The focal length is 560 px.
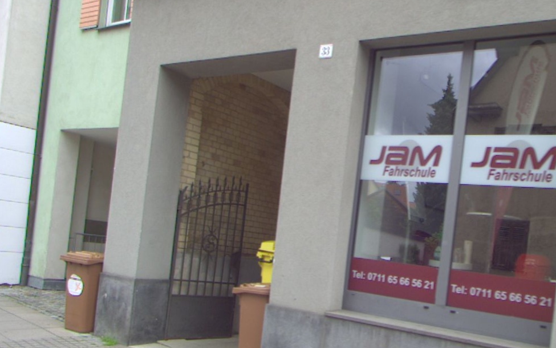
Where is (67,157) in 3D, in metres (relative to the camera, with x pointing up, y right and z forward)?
(0.23, -3.52, 10.36)

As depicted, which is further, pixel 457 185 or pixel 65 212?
pixel 65 212

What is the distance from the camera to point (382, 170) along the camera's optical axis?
5.11 meters

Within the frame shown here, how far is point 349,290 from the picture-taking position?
5.12 meters

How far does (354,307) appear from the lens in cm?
501

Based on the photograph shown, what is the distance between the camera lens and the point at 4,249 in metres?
10.2

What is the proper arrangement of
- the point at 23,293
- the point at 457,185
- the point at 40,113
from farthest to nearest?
the point at 40,113 > the point at 23,293 > the point at 457,185

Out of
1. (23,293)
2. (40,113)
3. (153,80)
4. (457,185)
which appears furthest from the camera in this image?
(40,113)

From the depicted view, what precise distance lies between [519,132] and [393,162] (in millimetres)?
1195

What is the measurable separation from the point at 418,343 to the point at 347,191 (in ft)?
4.88

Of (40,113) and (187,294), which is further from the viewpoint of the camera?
(40,113)

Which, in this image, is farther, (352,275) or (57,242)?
(57,242)

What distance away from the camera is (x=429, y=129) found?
706 cm

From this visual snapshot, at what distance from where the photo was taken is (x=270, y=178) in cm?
875

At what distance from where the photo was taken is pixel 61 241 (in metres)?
10.3

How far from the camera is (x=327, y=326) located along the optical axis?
4.89 metres

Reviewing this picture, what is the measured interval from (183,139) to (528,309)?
457 cm

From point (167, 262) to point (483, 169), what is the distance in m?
4.08

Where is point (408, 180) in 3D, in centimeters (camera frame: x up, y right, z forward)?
(-5, 115, 487)

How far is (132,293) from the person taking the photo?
663 centimetres

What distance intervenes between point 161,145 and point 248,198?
66.4 inches

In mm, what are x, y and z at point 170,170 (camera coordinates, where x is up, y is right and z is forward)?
(24, -1249, 7055)

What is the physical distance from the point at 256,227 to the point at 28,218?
4356 mm
